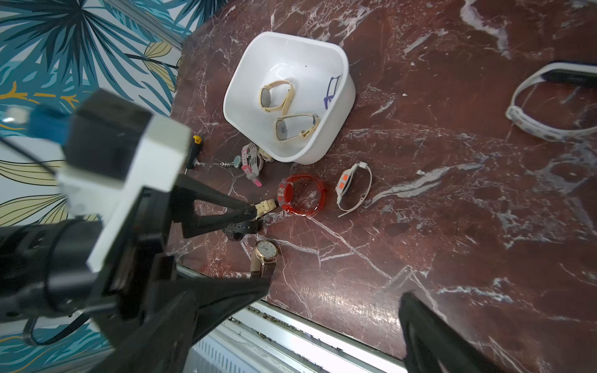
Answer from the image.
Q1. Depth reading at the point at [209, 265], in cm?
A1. 46 cm

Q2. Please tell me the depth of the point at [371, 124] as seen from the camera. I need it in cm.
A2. 30 cm

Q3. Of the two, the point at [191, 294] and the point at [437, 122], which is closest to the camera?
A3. the point at [191, 294]

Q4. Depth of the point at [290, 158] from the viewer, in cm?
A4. 29 cm

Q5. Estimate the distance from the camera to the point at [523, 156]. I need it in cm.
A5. 20 cm

